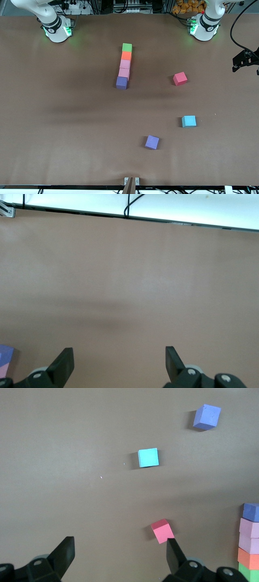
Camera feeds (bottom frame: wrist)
the red cube @ x=162, y=530 offset from gripper (L/R)	right 12.6 cm
up-down alignment to the cyan cube @ x=148, y=457, tool frame	up 12.8 cm
lateral gap from the jaws to the cyan cube @ x=148, y=457	right 6.9 cm
approach-axis distance from the gripper tips to the red cube @ x=162, y=530	39.3 cm
depth of the cyan cube @ x=148, y=457	53.6 cm
